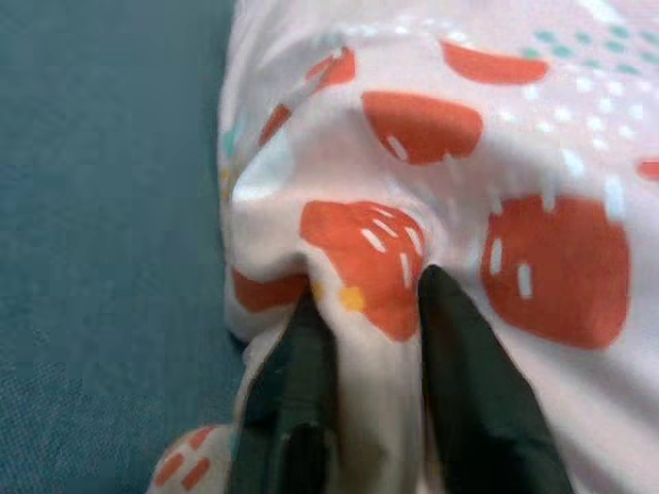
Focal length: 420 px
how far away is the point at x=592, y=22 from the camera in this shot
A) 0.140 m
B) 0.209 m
A

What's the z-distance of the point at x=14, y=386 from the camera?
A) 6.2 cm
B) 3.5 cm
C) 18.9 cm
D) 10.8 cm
D

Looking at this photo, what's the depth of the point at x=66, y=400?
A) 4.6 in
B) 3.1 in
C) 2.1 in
A

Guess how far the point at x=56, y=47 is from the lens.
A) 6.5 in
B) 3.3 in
A

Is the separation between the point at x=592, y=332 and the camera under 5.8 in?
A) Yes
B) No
A

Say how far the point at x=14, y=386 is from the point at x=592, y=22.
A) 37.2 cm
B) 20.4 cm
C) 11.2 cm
B

